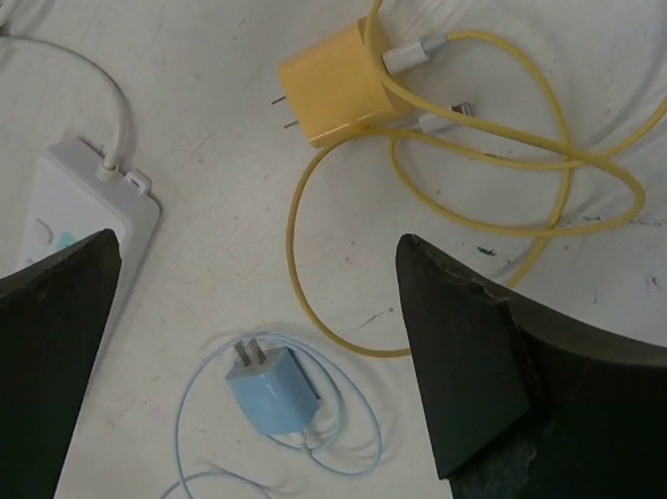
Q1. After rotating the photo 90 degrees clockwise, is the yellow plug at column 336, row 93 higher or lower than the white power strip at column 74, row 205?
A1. lower

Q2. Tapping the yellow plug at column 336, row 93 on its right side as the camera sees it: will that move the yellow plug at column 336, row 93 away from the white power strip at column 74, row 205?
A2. no

